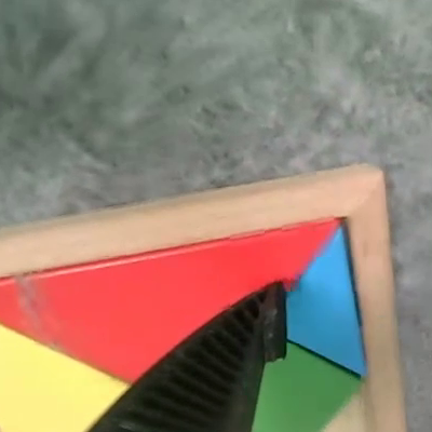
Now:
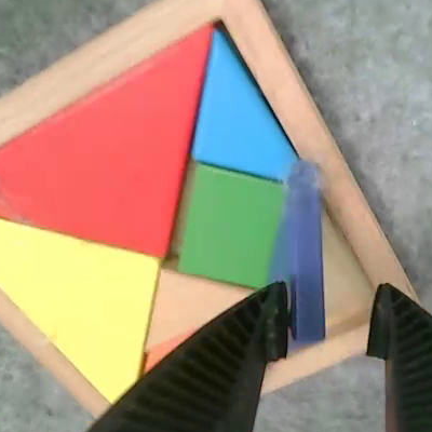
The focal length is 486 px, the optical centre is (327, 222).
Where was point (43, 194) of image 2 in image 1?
[88, 325]
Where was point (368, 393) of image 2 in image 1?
out of view
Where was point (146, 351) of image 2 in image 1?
out of view
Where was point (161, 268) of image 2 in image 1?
hidden
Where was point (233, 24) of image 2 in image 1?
[359, 228]
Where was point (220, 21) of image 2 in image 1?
[346, 219]
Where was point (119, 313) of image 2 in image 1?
out of view
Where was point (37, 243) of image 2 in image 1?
[54, 369]
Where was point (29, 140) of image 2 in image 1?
[100, 271]
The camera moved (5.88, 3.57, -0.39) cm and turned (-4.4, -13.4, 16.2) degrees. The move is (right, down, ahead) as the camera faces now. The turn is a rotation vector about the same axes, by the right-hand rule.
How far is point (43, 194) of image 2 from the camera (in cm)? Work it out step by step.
Same point in image 1: (88, 325)
Lens distortion: small
Without the rotation = (88, 325) rotated by (4.4, 13.4, -16.2) degrees = (247, 322)
Disparity in x = 247 − 43 = 204 px
Pixels from centre = 247 − 327 = -80 px
Depth = (focal length × move right − pixels from centre × move ahead) / disparity = (486 × 5.88 − (-80) × (-0.39)) / 204 = (2857.68 − 31.2) / 204 = 2826.48 / 204 = 13.9 cm
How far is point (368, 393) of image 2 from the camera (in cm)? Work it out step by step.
Same point in image 1: out of view, so can't triangulate
Estimated depth ≈ 18.8 cm
